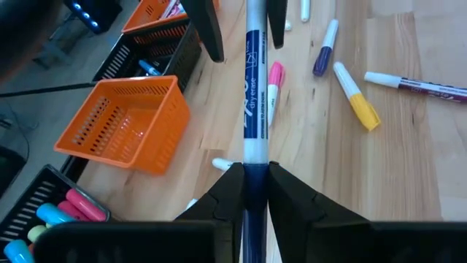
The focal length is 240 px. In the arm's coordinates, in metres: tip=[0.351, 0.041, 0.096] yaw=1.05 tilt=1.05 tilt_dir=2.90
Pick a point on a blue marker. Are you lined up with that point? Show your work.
Blue marker: pixel (251, 95)
Going straight down, the gripper lands at: (256, 174)
Gap right in the picture ≈ 0.009 m, ignoring height (the point only appears left of the landing spot because of the viewpoint)
Gap up in the picture ≈ 0.025 m
Picture right, in the arm's axes = (cos(yaw), sin(yaw)) = (cos(1.05), sin(1.05)) = (0.498, 0.867)
Picture up, in the arm's axes = (-sin(yaw), cos(yaw)) = (-0.867, 0.498)
Move = gap right * picture right + gap up * picture up = 0.009 * (0.498, 0.867) + 0.025 * (-0.867, 0.498) = (-0.017, 0.020) m
Target = tip + move = (0.351, 0.041) + (-0.017, 0.020) = (0.334, 0.061) m
Length of the move = sqrt((-0.017)^2 + 0.020^2) = 0.026 m
Lined up (within 0.02 m)? 0.026 >= 0.02, so no
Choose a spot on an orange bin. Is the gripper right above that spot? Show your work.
Orange bin: pixel (120, 125)
Going straight down, the gripper lands at: (256, 174)
Gap right in the picture ≈ -0.241 m
Gap up in the picture ≈ 0.169 m
Picture right, in the arm's axes = (cos(yaw), sin(yaw)) = (cos(1.05), sin(1.05)) = (0.498, 0.867)
Picture up, in the arm's axes = (-sin(yaw), cos(yaw)) = (-0.867, 0.498)
Move = gap right * picture right + gap up * picture up = -0.241 * (0.498, 0.867) + 0.169 * (-0.867, 0.498) = (-0.267, -0.125) m
Target = tip + move = (0.351, 0.041) + (-0.267, -0.125) = (0.084, -0.084) m
Length of the move = sqrt((-0.267)^2 + (-0.125)^2) = 0.295 m
Lined up (within 0.02 m)? 0.295 >= 0.02, so no
